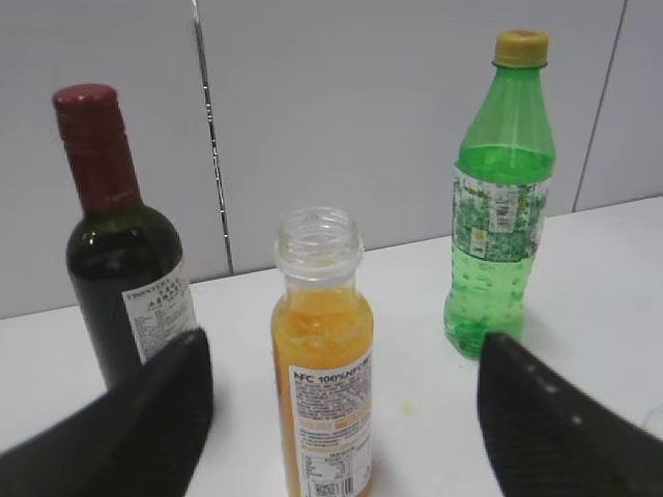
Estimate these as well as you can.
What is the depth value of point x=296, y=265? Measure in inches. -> About 8.6 inches
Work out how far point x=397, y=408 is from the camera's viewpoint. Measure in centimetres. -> About 35.8 centimetres
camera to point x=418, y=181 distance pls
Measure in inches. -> About 20.5 inches
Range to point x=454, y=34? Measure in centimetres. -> About 45.3 centimetres
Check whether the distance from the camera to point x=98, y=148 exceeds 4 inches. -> Yes
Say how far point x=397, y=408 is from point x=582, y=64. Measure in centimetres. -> About 38.2 centimetres
